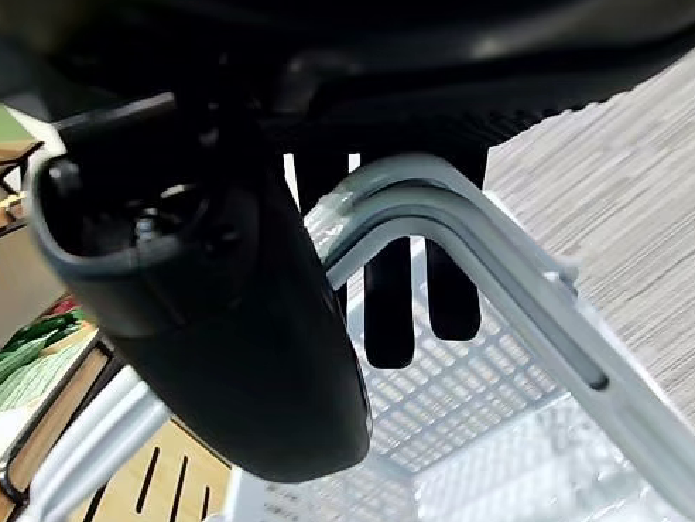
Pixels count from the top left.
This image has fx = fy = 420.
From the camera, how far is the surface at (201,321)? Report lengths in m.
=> That's 0.06m.
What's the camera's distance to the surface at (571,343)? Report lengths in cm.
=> About 8cm from the camera.
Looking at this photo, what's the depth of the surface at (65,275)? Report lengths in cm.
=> I'd estimate 5cm.
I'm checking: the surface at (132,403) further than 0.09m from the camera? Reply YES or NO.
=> YES
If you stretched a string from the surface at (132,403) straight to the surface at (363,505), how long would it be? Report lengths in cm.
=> 27cm or so.
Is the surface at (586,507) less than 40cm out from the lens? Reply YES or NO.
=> YES
